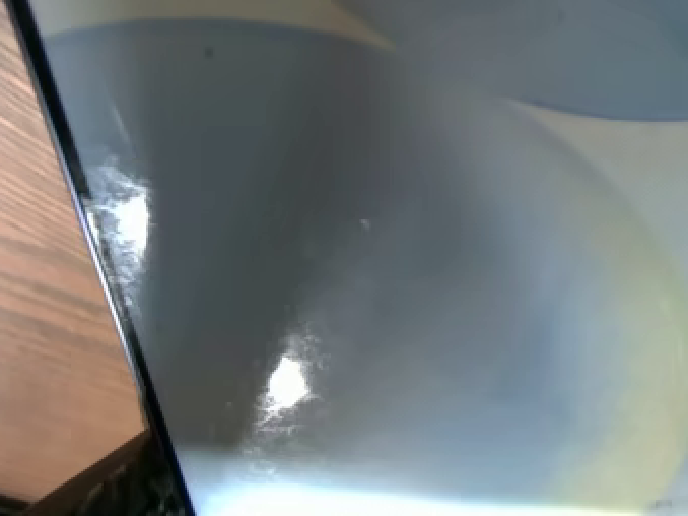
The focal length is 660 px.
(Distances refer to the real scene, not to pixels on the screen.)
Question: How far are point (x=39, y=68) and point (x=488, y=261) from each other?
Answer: 44 millimetres

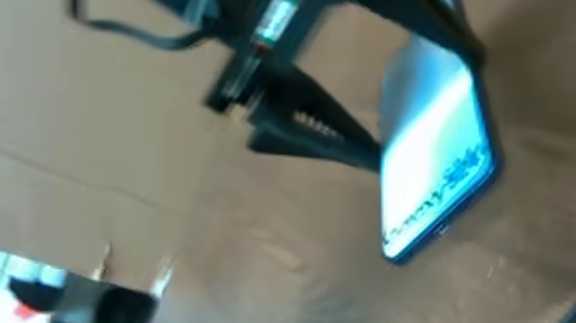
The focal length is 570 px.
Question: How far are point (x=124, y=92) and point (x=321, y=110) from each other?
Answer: 658 millimetres

